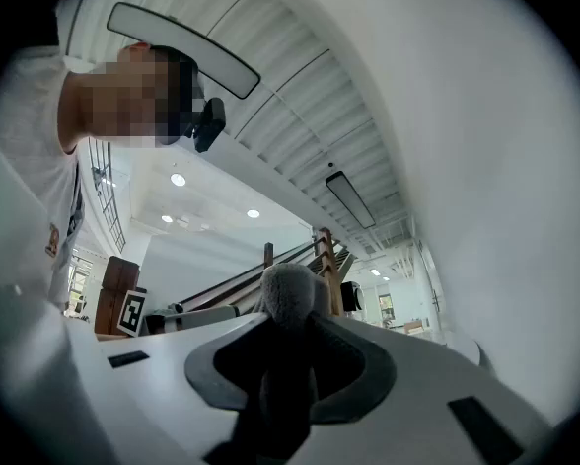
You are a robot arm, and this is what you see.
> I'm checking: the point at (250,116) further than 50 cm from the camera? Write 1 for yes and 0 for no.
1
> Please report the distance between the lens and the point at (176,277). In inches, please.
Estimated at 75.3 in.
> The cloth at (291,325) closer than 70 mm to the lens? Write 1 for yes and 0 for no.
0
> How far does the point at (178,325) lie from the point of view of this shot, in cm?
Somewhere near 14.7 cm.
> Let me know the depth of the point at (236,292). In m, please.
1.006 m, roughly.
